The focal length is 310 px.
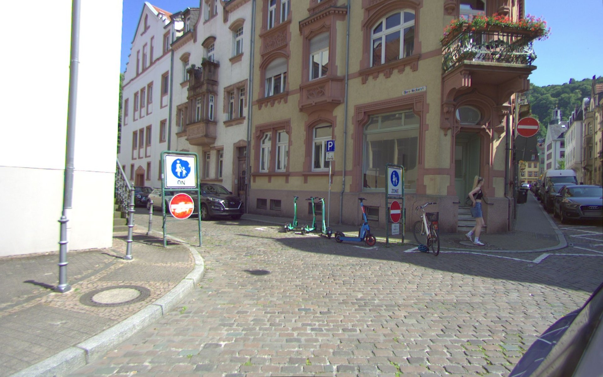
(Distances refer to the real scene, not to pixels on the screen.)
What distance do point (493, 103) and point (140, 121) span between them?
29.3 m

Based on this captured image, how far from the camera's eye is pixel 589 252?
7.62 meters

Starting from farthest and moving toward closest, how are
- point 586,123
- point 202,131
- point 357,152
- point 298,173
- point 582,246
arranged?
point 586,123 > point 202,131 > point 298,173 > point 357,152 > point 582,246

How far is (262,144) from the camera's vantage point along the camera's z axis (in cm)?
1666

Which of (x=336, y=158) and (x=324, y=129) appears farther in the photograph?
(x=324, y=129)

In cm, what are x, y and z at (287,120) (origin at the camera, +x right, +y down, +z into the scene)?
(-48, -298, 1489)

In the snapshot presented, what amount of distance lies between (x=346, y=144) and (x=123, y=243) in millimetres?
8393

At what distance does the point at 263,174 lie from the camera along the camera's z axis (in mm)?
15825

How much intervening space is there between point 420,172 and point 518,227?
402 centimetres

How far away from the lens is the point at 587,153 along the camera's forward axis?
47.8m

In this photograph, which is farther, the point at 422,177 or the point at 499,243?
the point at 422,177

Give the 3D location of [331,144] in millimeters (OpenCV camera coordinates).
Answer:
(1231, -1412, 11270)

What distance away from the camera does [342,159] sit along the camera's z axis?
12508mm

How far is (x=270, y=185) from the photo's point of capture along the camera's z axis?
1555 cm

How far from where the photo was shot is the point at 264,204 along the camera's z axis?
15.9m

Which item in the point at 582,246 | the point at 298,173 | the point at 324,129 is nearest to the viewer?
the point at 582,246

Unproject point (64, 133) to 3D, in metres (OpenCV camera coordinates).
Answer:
(-4.42, -0.93, 5.92)

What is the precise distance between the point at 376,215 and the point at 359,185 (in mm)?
1287

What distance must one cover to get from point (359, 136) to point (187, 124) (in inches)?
503

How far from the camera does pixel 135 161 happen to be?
30.6m

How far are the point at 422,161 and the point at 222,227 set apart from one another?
24.2 ft

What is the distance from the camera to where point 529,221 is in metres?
12.4

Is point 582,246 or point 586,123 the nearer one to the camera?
point 582,246
